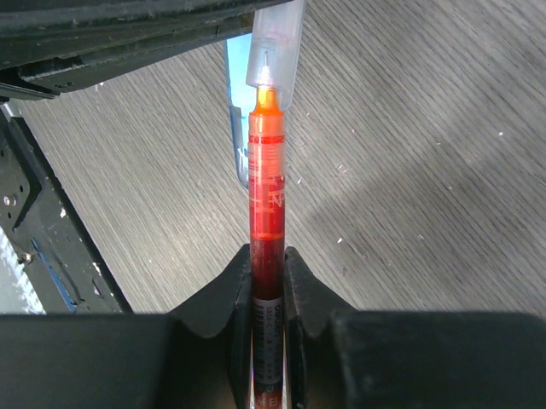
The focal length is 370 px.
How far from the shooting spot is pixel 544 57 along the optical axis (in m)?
0.122

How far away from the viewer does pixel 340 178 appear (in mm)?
168

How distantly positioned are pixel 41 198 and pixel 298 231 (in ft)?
0.816

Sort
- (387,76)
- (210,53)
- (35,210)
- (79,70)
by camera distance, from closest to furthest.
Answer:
(79,70) < (387,76) < (210,53) < (35,210)

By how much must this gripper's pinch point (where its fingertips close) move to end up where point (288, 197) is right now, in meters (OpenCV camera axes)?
(0.010, -0.023, 0.035)

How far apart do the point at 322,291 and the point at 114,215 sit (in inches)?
8.32

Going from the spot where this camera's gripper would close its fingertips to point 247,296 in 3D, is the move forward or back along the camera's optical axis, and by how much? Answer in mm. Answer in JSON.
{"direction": "back", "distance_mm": 53}

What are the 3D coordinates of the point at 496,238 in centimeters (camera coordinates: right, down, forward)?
(8.5, 1.3, 13.8)

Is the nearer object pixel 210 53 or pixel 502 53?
pixel 502 53

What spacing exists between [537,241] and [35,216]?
0.360 metres

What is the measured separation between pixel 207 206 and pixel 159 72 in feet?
0.279

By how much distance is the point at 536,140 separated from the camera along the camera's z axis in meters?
0.127

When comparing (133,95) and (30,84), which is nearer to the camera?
(30,84)

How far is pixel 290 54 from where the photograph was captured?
0.093 meters

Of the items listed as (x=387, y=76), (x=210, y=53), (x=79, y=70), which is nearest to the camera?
(x=79, y=70)

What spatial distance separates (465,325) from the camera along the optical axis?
0.108 ft

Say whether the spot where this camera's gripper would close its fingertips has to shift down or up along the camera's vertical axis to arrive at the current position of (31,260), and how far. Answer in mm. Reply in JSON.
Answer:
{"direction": "down", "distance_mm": 31}

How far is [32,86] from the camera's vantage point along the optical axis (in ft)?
0.332

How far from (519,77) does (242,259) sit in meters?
0.114

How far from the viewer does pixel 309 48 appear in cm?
16.6

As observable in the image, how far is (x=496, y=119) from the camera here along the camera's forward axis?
0.133 m

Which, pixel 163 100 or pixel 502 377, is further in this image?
pixel 163 100

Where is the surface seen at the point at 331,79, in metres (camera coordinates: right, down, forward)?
(0.026, -0.055, 0.163)

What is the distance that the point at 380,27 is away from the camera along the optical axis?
149 millimetres

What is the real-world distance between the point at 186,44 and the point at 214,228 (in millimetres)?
133

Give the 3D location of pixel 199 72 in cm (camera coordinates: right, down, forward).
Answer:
(-4.0, -7.2, 20.3)

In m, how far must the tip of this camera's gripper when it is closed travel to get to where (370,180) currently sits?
0.056
